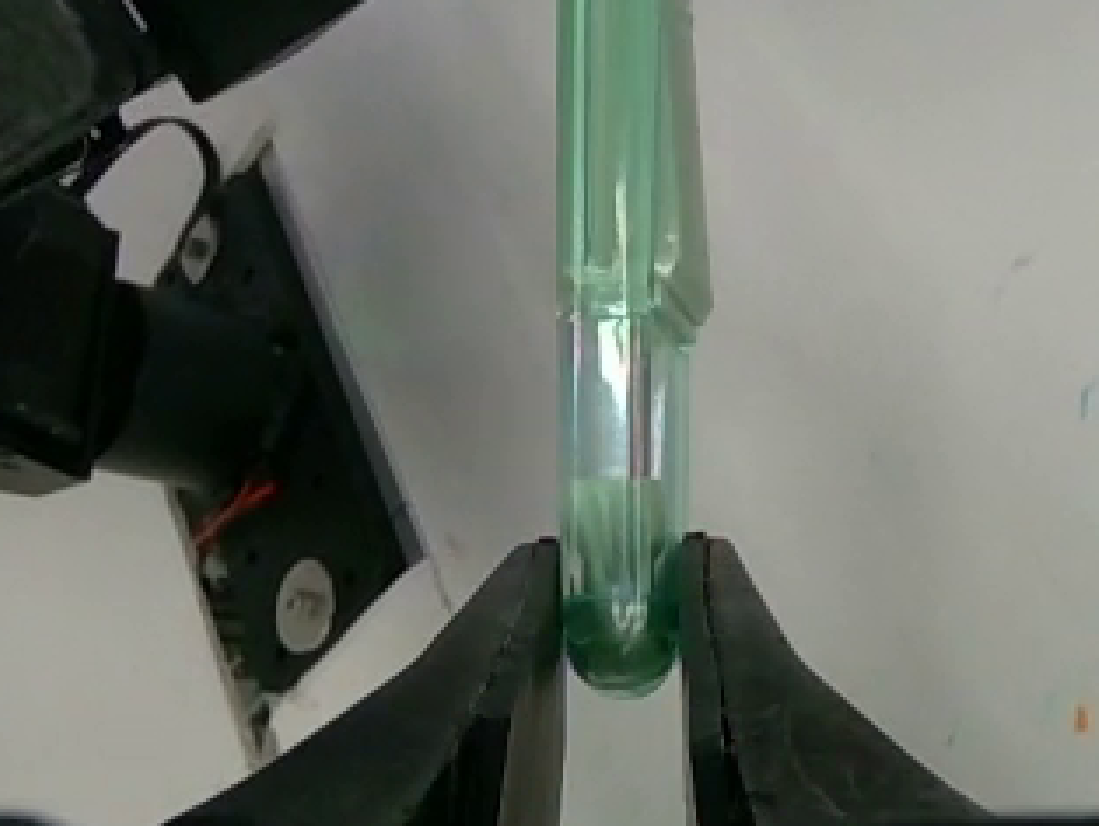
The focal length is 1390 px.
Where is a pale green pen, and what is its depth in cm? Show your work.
Position in the image: (635, 215)
Endpoints: (561, 190), (701, 190)
Span in pixels = 701 - 561 = 140 px
Real span ≈ 1.4 cm
Distance from the camera = focal length * real span / span in pixels = 1390 * 1.4 / 140 = 13.9 cm
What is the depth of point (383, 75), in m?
0.49
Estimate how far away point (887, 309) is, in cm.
32.4
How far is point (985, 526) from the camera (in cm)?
29.4
